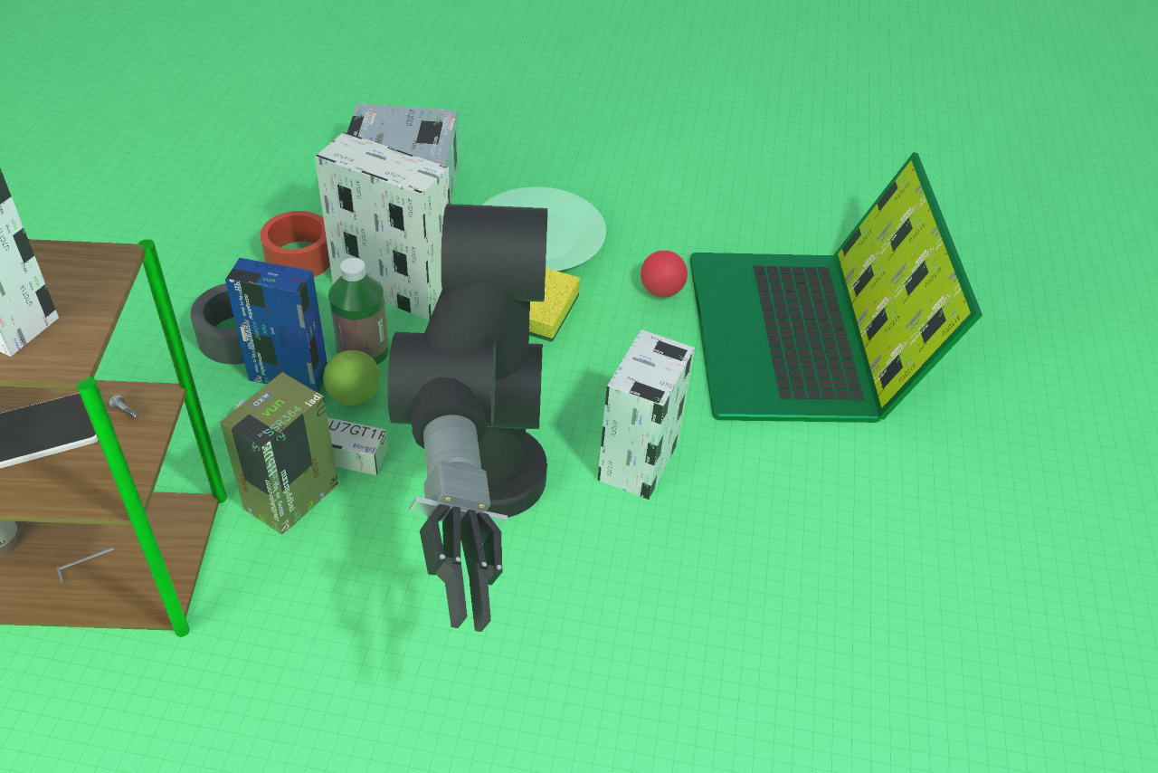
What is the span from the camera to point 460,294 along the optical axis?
111.6cm

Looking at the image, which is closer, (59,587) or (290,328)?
(59,587)

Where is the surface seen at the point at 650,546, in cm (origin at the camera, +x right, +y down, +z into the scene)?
(8.2, 18.5, 130.3)

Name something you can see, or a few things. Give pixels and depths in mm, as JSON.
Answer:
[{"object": "ball", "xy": [664, 273], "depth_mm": 1552}, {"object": "laptop", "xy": [836, 315], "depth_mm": 1574}]

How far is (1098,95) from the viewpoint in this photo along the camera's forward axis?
6.686 ft

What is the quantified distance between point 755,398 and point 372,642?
57.9 cm

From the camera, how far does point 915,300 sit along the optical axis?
4.722ft

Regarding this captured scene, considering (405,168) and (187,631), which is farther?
(405,168)

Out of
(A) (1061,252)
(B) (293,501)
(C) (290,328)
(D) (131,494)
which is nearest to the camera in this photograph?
(D) (131,494)

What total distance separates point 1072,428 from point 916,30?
1.022 m

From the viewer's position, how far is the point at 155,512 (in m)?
1.291

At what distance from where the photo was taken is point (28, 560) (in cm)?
123.8

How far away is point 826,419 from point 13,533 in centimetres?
97.2

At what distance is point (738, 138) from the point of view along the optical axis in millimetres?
1886

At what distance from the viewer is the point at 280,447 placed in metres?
1.203

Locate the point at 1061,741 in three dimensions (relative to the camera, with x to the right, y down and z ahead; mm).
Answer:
(499, 367, 1160)

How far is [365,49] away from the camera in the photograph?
6.623 feet

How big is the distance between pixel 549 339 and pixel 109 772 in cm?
74.4
